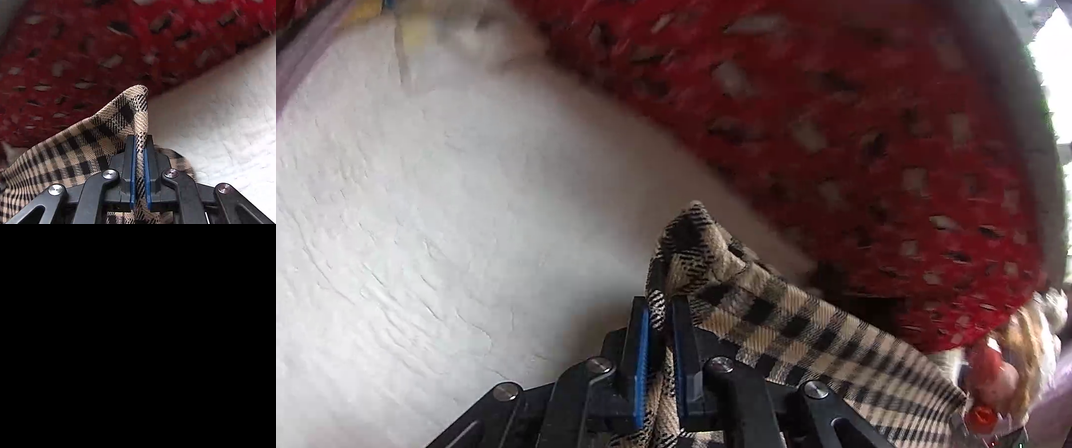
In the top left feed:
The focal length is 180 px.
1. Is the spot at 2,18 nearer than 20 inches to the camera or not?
Yep.
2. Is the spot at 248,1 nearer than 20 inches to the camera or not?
Yep.
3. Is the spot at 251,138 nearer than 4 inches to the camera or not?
Nope.
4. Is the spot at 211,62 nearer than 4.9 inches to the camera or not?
Nope.
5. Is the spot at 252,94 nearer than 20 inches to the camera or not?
Yep.
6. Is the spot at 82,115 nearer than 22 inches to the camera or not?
Yep.
